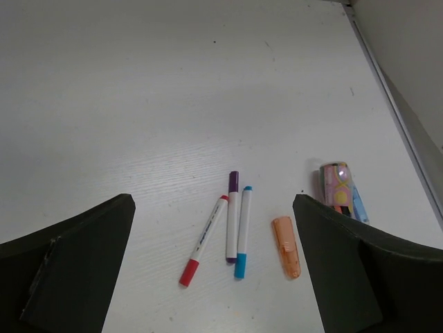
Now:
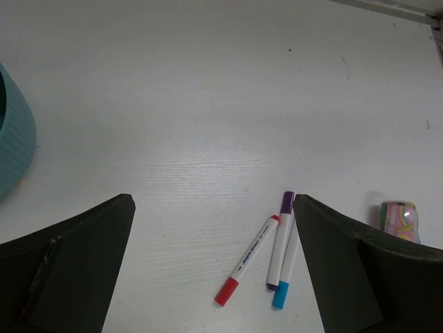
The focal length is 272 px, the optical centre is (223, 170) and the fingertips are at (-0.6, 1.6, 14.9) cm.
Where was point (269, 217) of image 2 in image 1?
[218, 198]
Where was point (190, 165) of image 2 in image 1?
[134, 163]
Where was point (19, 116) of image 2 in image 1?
out of view
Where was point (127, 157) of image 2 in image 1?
[71, 167]
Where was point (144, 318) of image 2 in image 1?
[113, 312]
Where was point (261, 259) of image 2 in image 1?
[218, 237]
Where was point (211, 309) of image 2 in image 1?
[177, 291]
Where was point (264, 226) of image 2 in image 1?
[215, 207]
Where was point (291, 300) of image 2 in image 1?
[251, 268]
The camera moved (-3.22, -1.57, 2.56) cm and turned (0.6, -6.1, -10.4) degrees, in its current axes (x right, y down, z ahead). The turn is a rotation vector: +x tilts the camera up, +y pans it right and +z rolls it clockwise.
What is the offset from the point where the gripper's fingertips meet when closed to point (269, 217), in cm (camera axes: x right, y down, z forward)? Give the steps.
Match in image 1: (218, 198)
Lens distortion: small
Corrected for the turn = (218, 198) rotated by (-0.6, 6.1, 10.4) degrees = (242, 202)
Disparity in x = 242 − 269 = -27 px
Pixels from centre = 242 − 223 = 19 px
Depth = (focal length × move right − pixels from centre × move ahead) / disparity = (272 × (-3.22) − 19 × 2.56) / (-27) = (-875.84 − 48.64) / (-27) = -924.48 / (-27) = 34.2 cm
Right of the camera = (x − centre x) × depth / focal length = (269 − 223) × 34.2 / 272 = 5.8 cm
Down from the camera = (y − centre y) × depth / focal length = (217 − 170) × 34.2 / 272 = 5.9 cm
From the fingertips = (right, down, depth) − fingertips = (5.8, 5.9, 34.2) − (-0.6, 1.6, 14.9) = (6.4, 4.3, 19.3) cm
Would closing now pinch that exact spot? no
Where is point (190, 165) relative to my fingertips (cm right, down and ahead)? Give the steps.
Match in image 1: (134, 163)
Lens distortion: small
Corrected for the turn = (134, 163) rotated by (-0.6, 6.1, 10.4) degrees = (167, 153)
Disparity in x = 167 − 190 = -23 px
Pixels from centre = 167 − 223 = -56 px
Depth = (focal length × move right − pixels from centre × move ahead) / disparity = (272 × (-3.22) − (-56) × 2.56) / (-23) = (-875.84 − (-143.36)) / (-23) = -732.48 / (-23) = 31.8 cm
Right of the camera = (x − centre x) × depth / focal length = (190 − 223) × 31.8 / 272 = -3.9 cm
Down from the camera = (y − centre y) × depth / focal length = (165 − 170) × 31.8 / 272 = -0.6 cm
From the fingertips = (right, down, depth) − fingertips = (-3.9, -0.6, 31.8) − (-0.6, 1.6, 14.9) = (-3.3, -2.2, 16.9) cm
Would closing now pinch that exact spot? no
